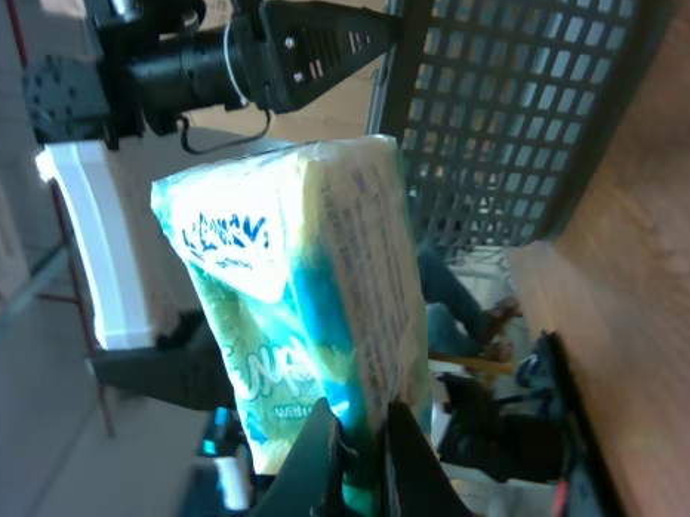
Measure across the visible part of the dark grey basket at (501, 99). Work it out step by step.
Physical size ~ 27.9 cm
Opposite edges: (372, 114), (619, 114)
Apparent size = 619 - 372 = 247 px
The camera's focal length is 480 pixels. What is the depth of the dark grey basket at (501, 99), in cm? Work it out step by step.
Distance from the camera = focal length * physical size / apparent size = 480 * 27.9 / 247 = 54.2 cm
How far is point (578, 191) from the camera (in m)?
0.604
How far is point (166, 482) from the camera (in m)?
3.968
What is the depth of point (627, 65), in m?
0.503
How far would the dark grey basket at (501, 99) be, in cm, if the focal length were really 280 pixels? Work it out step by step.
Distance from the camera = focal length * physical size / apparent size = 280 * 27.9 / 247 = 31.6 cm
